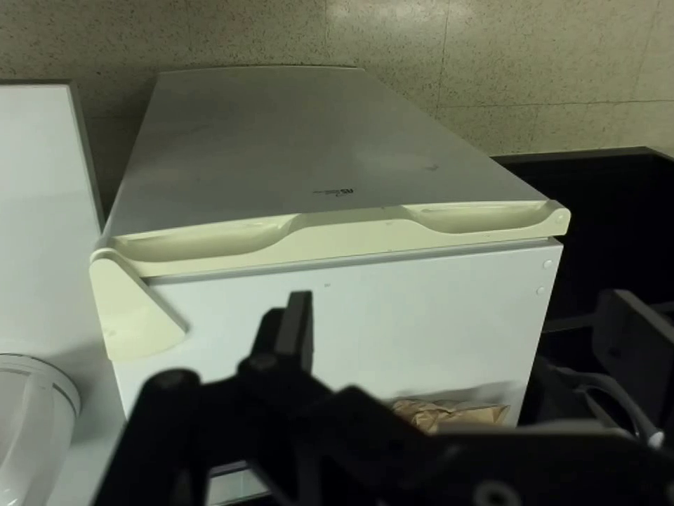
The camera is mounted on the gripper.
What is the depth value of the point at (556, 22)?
38.4 inches.
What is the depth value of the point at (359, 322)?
17.9 inches.
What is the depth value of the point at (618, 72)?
41.4 inches.
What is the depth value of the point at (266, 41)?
34.7 inches.
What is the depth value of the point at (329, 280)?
16.8 inches.
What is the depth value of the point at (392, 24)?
36.0 inches.
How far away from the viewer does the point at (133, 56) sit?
33.4 inches.
